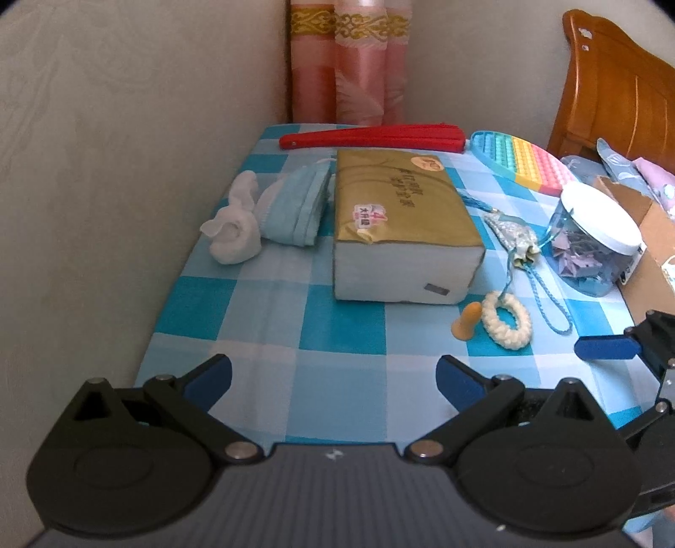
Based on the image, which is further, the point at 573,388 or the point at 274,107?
the point at 274,107

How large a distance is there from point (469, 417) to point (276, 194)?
9.47 inches

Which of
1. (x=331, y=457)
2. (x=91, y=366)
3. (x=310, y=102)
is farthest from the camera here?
(x=310, y=102)

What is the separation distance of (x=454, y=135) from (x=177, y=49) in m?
0.40

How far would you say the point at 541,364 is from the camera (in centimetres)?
18.7

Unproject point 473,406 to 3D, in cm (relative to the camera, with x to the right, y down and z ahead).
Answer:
(3.8, 3.4, 7.5)

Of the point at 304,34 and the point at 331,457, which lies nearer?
the point at 331,457

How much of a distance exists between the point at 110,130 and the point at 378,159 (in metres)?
0.20

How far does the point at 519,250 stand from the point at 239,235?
0.24m

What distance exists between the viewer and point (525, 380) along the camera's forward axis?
0.18 m

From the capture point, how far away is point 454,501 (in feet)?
0.14

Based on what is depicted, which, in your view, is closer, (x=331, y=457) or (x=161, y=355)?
(x=331, y=457)

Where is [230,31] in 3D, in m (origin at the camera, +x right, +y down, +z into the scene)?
(-0.114, -0.279, 0.249)

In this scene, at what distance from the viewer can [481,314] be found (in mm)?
191

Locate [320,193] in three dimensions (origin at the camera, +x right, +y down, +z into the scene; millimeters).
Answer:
(-12, -77, 263)

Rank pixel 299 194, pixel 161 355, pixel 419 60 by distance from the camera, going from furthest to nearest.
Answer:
pixel 419 60 > pixel 299 194 > pixel 161 355

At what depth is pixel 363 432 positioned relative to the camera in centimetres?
16.1

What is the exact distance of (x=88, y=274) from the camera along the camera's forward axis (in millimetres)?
134

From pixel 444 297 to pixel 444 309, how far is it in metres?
0.01

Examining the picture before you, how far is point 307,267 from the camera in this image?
0.25m

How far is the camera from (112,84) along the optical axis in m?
0.12

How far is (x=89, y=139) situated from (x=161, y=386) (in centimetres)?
13.6

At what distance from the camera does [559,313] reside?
21.8 centimetres
